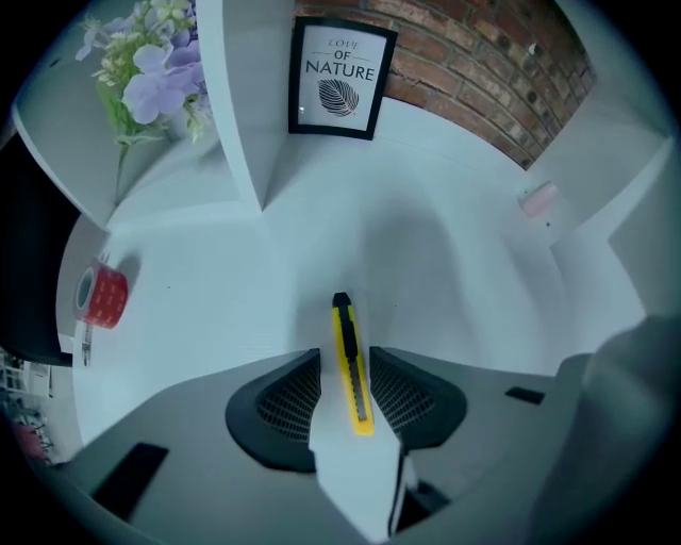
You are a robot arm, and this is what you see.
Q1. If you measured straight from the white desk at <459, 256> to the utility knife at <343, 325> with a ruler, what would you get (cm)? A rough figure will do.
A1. 15cm.

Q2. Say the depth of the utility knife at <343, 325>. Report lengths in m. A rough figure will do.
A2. 0.10m.

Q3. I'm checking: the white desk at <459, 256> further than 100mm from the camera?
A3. Yep.

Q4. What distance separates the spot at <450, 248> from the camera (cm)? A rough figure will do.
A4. 16cm.

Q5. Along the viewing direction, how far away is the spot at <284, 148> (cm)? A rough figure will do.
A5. 20cm.

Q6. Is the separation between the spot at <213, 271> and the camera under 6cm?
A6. Nope.

